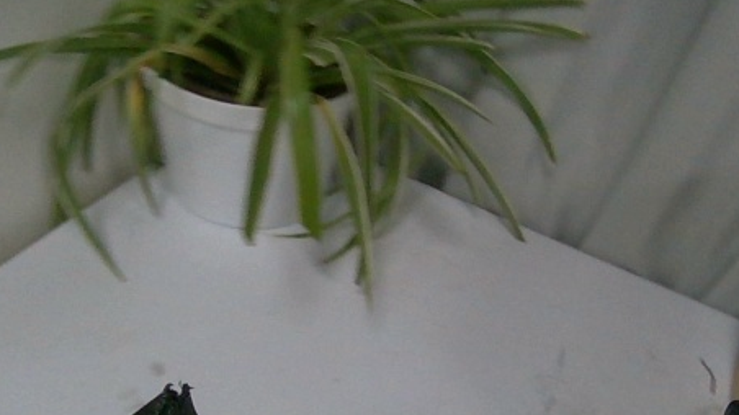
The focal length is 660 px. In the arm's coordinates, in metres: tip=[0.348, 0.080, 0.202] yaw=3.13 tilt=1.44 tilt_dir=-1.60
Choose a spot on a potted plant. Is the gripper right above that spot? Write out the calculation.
Potted plant: pixel (272, 100)
Going straight down, the gripper lands: below the picture
Offset right in the picture ≈ -0.061 m
Offset up in the picture ≈ 0.314 m
Picture right, in the arm's axes = (cos(yaw), sin(yaw)) = (cos(3.13), sin(3.13)) = (-1.000, 0.012)
Picture up, in the arm's axes = (-sin(yaw), cos(yaw)) = (-0.012, -1.000)
Move = offset right × picture right + offset up × picture up = -0.061 × (-1.000, 0.012) + 0.314 × (-0.012, -1.000) = (0.057, -0.315) m
Target = tip + move = (0.348, 0.080) + (0.057, -0.315) = (0.405, -0.235) m
Distance to move = √(0.057² + (-0.315)²) = 0.320 m
Lined up (within 0.02 m)? 0.320 ≥ 0.02, so no
